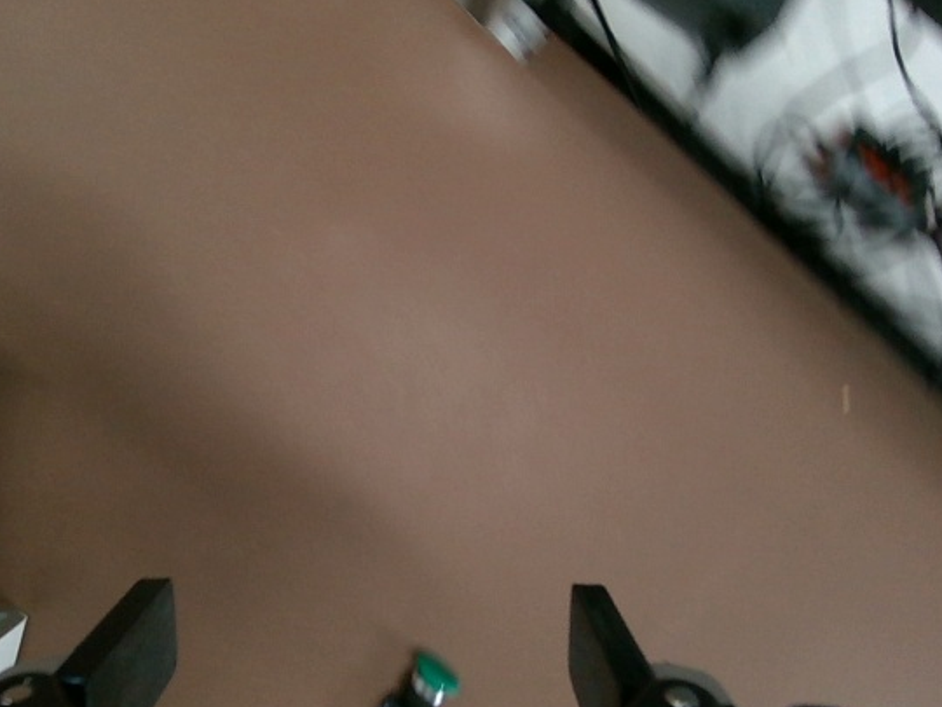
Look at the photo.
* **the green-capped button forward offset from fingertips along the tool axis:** 12.0 in
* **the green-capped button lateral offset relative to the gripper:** 0.3 in to the right
